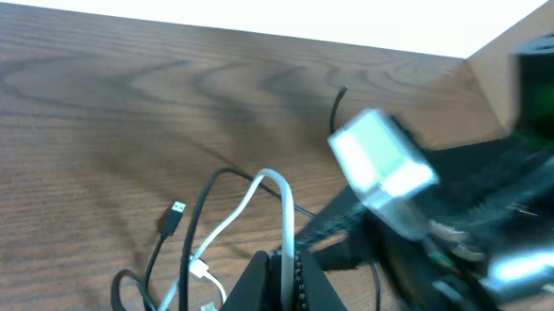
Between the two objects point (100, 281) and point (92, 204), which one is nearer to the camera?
point (100, 281)

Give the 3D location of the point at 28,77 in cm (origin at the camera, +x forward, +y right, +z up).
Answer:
(32.4, -25.9, 8.1)

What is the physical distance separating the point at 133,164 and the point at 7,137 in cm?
11.2

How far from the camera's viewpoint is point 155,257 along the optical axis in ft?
1.017

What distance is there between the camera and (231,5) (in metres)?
0.439

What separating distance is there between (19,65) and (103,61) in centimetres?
7.8

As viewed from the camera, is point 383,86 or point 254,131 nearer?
point 254,131

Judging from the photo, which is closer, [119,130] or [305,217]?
[119,130]

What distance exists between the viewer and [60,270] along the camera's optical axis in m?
0.273

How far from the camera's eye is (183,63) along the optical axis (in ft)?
1.374

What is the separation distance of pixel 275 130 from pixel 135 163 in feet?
0.629

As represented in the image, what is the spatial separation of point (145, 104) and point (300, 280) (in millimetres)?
349

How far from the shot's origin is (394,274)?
180 millimetres

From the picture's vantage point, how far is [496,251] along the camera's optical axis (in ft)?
0.467

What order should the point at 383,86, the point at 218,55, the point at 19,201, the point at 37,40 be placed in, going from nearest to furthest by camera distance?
the point at 19,201 < the point at 37,40 < the point at 218,55 < the point at 383,86

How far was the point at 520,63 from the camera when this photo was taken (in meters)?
0.143

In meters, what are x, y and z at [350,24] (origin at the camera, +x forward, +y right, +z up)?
(0.560, 0.135, 0.241)

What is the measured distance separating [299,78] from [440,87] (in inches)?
16.36

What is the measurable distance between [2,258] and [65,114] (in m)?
0.146

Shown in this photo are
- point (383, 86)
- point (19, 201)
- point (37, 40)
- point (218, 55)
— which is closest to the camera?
point (19, 201)

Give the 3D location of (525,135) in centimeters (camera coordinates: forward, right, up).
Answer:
(14.5, 12.1, 1.0)

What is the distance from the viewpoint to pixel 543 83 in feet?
0.445

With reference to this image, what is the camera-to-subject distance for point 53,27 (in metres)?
0.357
